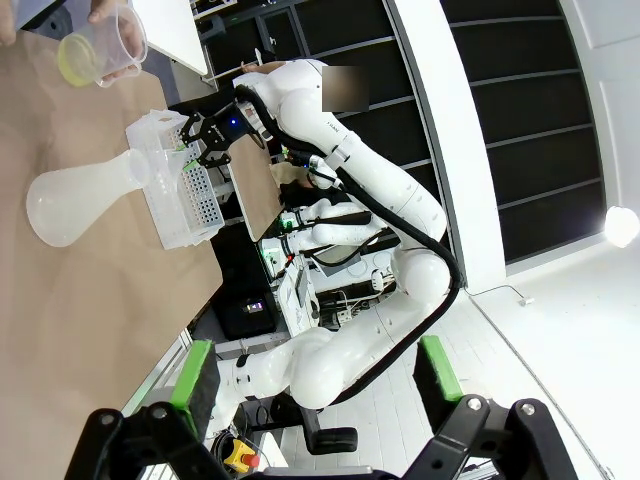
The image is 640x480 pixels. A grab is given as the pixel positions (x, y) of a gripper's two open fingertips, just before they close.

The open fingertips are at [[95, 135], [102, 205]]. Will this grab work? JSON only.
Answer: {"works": false, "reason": "misses"}

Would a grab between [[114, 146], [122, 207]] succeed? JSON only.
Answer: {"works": true}

